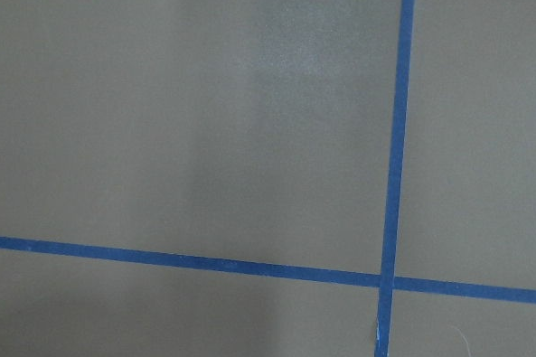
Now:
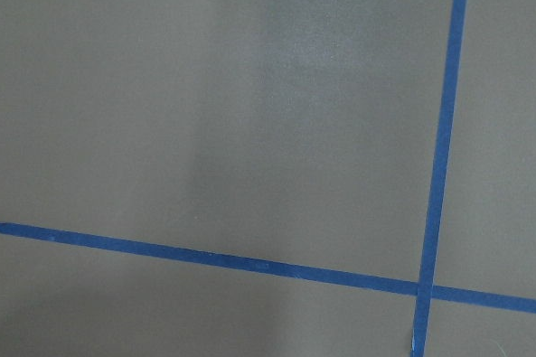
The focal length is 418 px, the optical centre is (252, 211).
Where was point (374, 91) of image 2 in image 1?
[331, 94]
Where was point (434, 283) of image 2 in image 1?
[395, 274]
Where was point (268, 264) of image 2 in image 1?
[236, 263]
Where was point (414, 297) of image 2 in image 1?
[377, 289]
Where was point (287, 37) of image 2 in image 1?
[246, 46]
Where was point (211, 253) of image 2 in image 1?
[181, 255]
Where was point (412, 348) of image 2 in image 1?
[377, 338]
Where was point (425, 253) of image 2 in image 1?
[385, 246]
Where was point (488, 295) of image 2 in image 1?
[447, 284]
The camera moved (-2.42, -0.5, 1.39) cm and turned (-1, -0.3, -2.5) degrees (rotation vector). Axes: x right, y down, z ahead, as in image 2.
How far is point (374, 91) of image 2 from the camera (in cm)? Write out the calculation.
In image 1: (331, 94)
Lens distortion: small
Corrected for the turn = (331, 94) rotated by (1, 0.3, 2.5) degrees = (339, 90)
Shift in x = 339 - 374 = -35 px
Pixels from centre = 339 - 252 = 87 px
Depth = (focal length * move right - pixels from centre * move ahead) / shift = (418 * (-2.42) - 87 * 1.39) / (-35) = (-1011.56 - 120.93) / (-35) = -1132.49 / (-35) = 32.4 cm
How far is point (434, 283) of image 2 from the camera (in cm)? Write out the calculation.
In image 1: (395, 274)
Lens distortion: small
Corrected for the turn = (395, 274) rotated by (1, 0.3, 2.5) degrees = (394, 273)
Shift in x = 394 - 434 = -40 px
Pixels from centre = 394 - 252 = 142 px
Depth = (focal length * move right - pixels from centre * move ahead) / shift = (418 * (-2.42) - 142 * 1.39) / (-40) = (-1011.56 - 197.38) / (-40) = -1208.94 / (-40) = 30.2 cm
